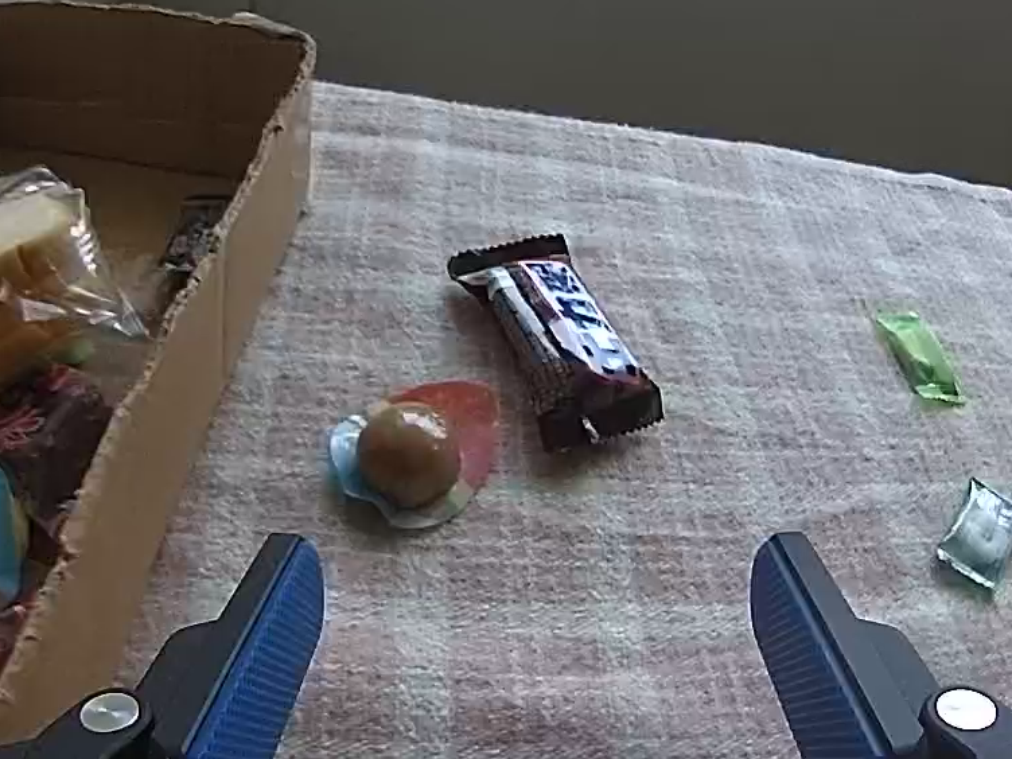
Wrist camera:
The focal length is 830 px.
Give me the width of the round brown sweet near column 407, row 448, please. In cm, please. 2.7 centimetres
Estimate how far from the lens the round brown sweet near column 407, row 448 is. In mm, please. 205 millimetres
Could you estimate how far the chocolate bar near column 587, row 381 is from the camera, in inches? 9.0 inches
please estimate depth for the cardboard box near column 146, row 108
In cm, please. 26.9 centimetres
